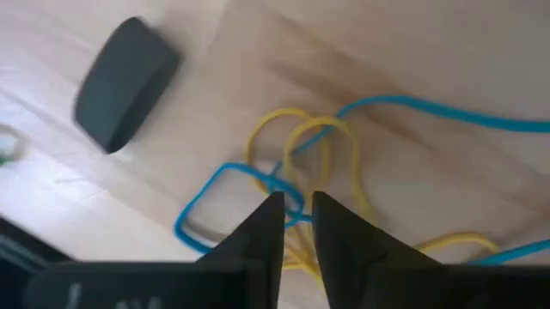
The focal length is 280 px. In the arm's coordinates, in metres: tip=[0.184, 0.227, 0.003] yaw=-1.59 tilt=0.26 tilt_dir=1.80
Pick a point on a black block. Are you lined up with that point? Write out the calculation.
Black block: at (125, 81)
Spot straight below the gripper: (305, 188)
Error right in the image ≈ -0.070 m
Error up in the image ≈ 0.044 m
Image right, in the arm's axes = (cos(yaw), sin(yaw)) = (cos(-1.59), sin(-1.59)) = (-0.019, -1.000)
Image up, in the arm's axes = (-sin(yaw), cos(yaw)) = (1.000, -0.019)
Move = error right * image right + error up * image up = -0.070 * (-0.019, -1.000) + 0.044 * (1.000, -0.019) = (0.045, 0.069) m
New position = tip + move = (0.184, 0.227) + (0.045, 0.069) = (0.229, 0.296) m
Length of the move = sqrt(0.045^2 + 0.069^2) = 0.082 m
Lined up (within 0.02 m)? 0.082 >= 0.02, so no
